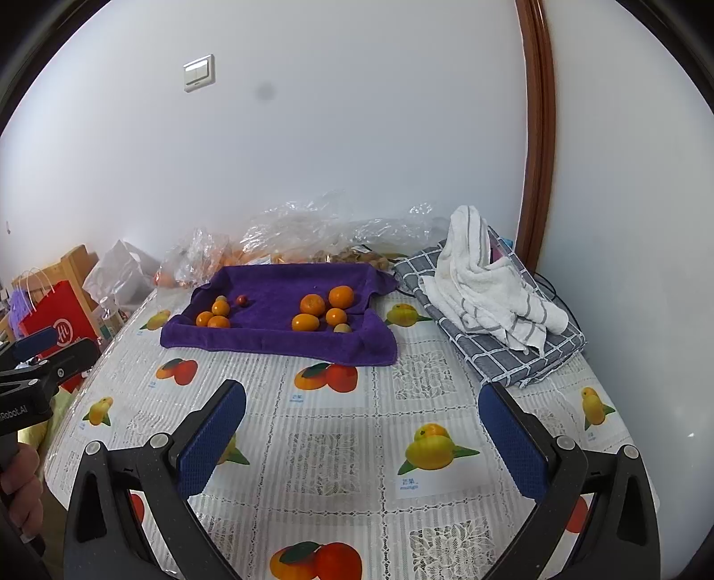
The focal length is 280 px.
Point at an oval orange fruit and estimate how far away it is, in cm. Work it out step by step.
Location: (308, 323)
Edge pixels: (292, 321), (319, 322)
Size in the image = sqrt((319 - 292)^2 + (322 - 321)^2) = 27 px
True size: about 4.2 cm
Distance from the camera = focal length * true size / size in the image = 280 * 4.2 / 27 = 43.6 cm
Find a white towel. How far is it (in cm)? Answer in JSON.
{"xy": [482, 296], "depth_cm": 36.9}
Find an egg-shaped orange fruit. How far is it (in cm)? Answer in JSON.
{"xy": [335, 316], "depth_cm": 41.4}
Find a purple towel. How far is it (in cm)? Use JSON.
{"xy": [273, 291], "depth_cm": 52.1}
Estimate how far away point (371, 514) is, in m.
0.201
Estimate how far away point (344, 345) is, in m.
0.363
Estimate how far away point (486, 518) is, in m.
0.180
